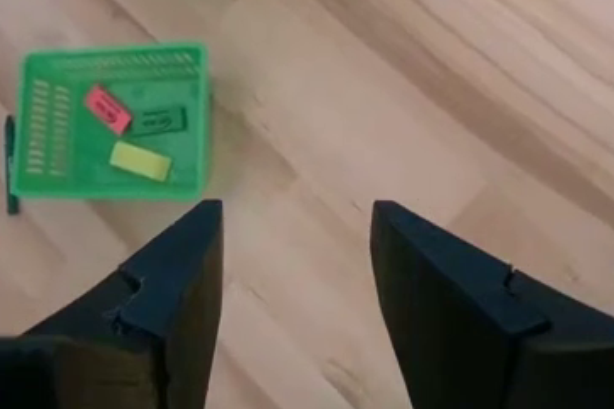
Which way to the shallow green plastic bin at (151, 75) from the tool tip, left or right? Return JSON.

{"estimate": "left"}

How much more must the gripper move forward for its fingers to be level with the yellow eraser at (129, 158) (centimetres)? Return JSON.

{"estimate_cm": 31.7}

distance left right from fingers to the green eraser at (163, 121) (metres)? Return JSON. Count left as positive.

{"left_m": 0.081}

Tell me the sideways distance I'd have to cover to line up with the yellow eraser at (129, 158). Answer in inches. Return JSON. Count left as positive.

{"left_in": 4.3}

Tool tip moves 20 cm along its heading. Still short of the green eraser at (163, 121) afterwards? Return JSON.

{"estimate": true}

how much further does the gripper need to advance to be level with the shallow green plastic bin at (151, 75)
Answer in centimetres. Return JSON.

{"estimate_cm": 34.5}

